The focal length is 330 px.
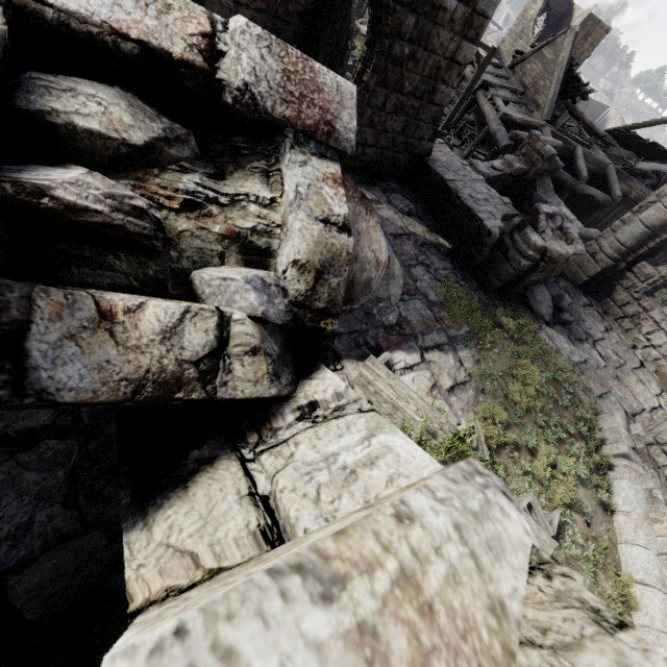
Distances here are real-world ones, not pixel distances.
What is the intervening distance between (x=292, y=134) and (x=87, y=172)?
0.73 m

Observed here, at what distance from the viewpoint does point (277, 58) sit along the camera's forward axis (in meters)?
1.22

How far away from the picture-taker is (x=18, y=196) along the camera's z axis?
78 cm

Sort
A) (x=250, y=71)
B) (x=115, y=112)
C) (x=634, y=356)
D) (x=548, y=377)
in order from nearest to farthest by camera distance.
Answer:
(x=115, y=112)
(x=250, y=71)
(x=548, y=377)
(x=634, y=356)

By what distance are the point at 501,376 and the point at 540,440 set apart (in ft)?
4.68

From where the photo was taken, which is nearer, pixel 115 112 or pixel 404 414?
pixel 115 112

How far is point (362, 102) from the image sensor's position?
8.16 m

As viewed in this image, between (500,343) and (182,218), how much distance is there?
8.07 metres

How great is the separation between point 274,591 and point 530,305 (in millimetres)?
10667

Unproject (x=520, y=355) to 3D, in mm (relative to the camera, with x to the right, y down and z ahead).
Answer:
(4382, 525, 7812)

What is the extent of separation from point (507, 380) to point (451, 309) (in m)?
2.03

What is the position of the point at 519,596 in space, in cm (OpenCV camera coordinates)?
(34, 49, 61)

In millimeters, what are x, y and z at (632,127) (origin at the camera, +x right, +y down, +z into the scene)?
(20326, -14012, 22703)

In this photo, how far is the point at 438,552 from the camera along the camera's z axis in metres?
0.60

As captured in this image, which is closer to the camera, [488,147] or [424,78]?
[424,78]

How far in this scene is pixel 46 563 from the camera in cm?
298

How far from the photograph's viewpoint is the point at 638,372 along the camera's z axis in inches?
398

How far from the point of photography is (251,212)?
3.95 ft

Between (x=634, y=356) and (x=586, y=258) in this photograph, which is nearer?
(x=634, y=356)

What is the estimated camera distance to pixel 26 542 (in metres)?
3.25

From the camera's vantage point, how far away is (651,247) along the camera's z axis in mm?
10266

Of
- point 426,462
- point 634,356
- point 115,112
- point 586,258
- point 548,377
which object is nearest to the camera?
point 426,462

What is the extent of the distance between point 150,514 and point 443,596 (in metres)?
0.77
